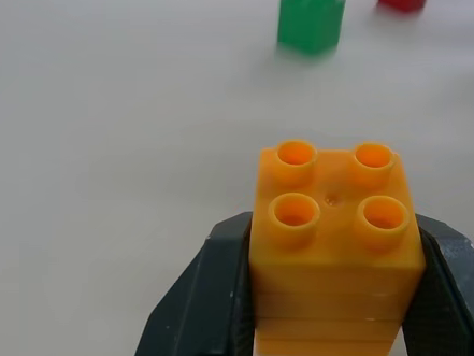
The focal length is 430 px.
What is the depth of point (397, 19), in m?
0.339
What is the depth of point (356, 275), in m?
0.077
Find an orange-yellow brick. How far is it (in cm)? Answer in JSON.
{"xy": [333, 244], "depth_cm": 7.7}
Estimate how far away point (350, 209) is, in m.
0.083
